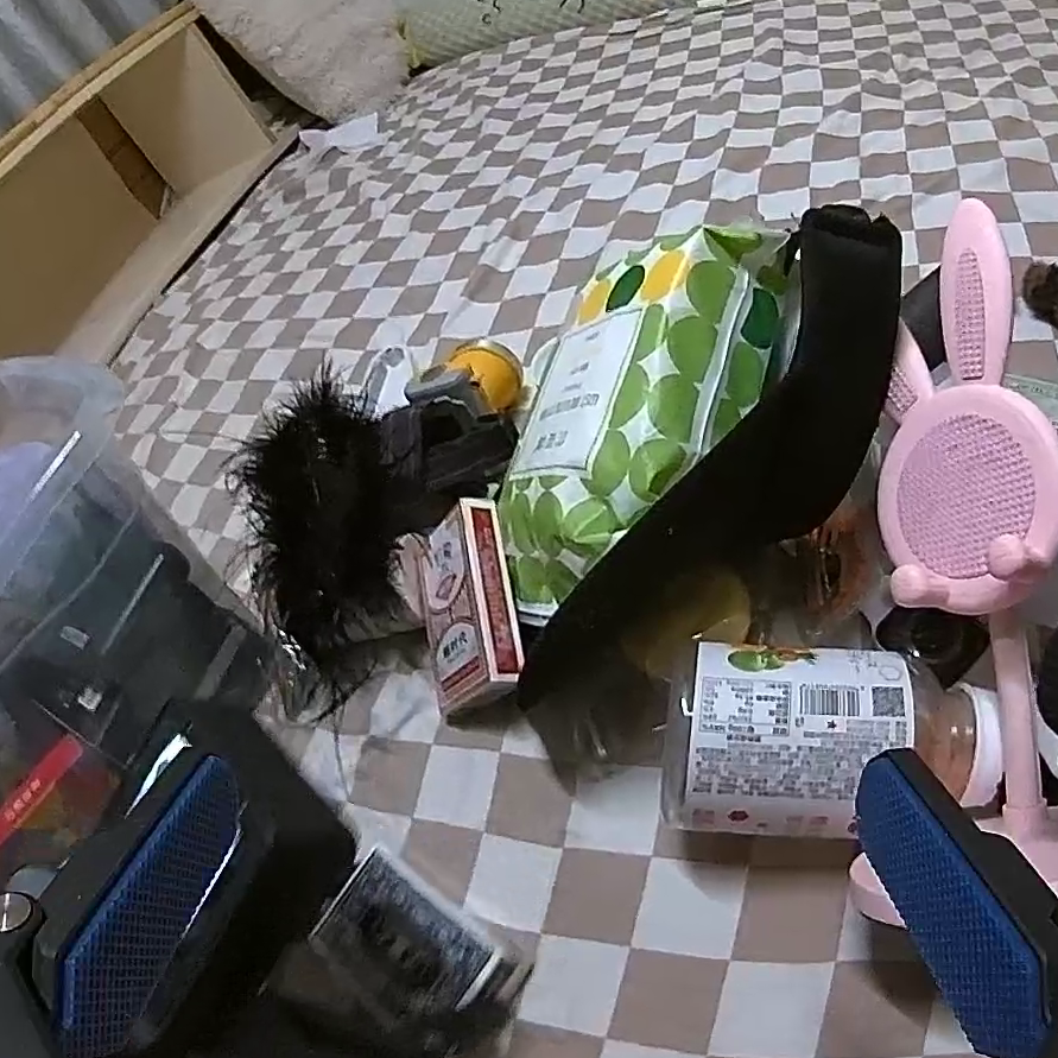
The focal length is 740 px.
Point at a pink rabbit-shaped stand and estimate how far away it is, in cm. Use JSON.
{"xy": [979, 512], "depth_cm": 19.7}
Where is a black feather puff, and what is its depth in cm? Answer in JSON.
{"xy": [320, 512], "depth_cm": 37.4}
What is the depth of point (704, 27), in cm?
70.8
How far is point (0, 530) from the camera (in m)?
0.229
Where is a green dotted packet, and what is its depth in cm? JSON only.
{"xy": [640, 393], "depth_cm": 26.3}
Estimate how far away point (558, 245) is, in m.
0.540
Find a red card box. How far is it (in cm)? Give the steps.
Pixel: (474, 613)
Opposite edges: (450, 513), (485, 703)
Span in pixels = √((485 − 450)² + (703 − 513)²) = 193 px
Real span ≈ 9.2 cm
Depth = focal length × real span ÷ span in pixels = 740 × 9.2 ÷ 193 = 35.3 cm
